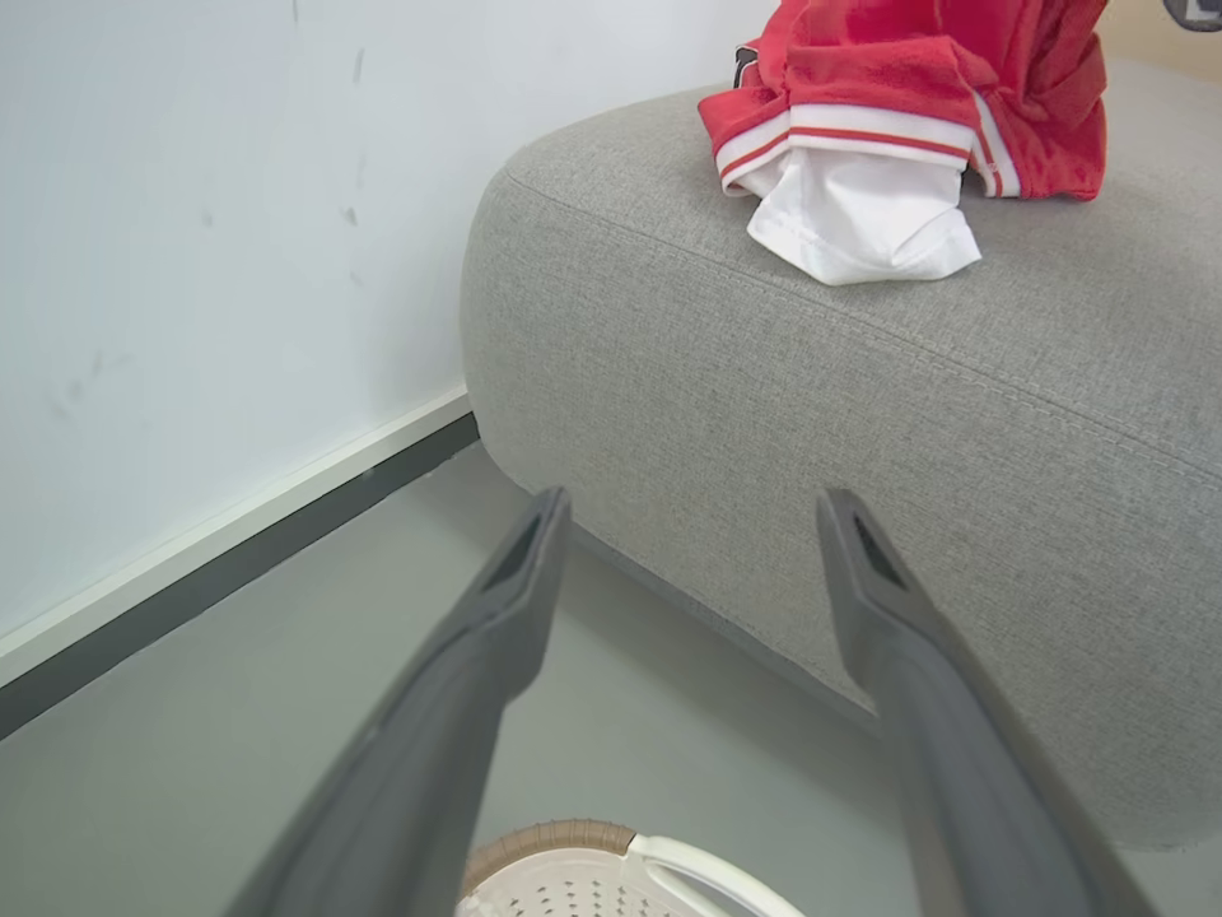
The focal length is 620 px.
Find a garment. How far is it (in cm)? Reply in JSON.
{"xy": [895, 91], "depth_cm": 25.3}
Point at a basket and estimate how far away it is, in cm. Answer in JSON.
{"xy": [578, 867], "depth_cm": 28.1}
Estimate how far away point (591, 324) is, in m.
0.340
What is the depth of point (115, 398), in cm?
36.1
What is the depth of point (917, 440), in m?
0.275
